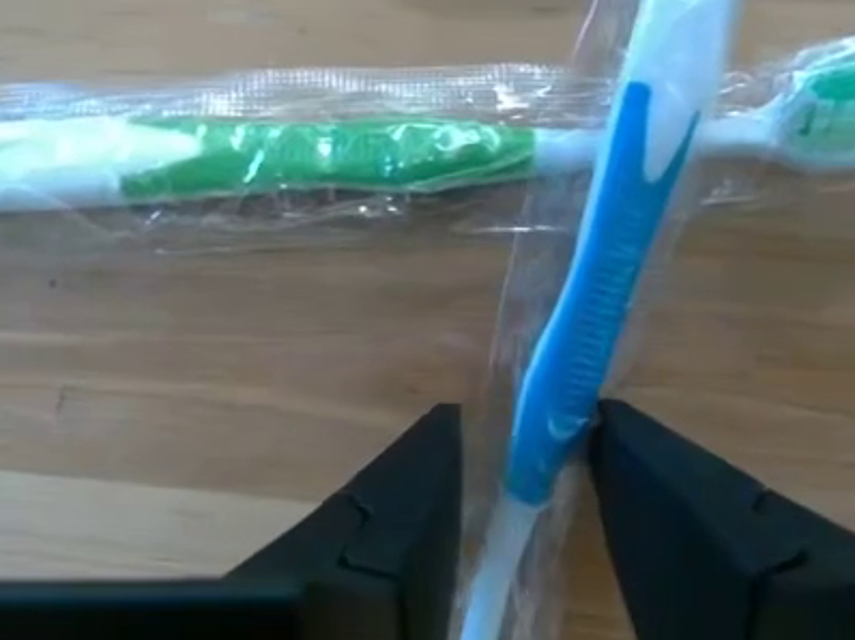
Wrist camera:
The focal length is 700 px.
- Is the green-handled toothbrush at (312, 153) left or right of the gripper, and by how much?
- The side-to-side move that centers the gripper on the green-handled toothbrush at (312, 153) is 33 mm left.
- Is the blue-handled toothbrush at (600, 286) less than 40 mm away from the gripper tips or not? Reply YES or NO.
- YES
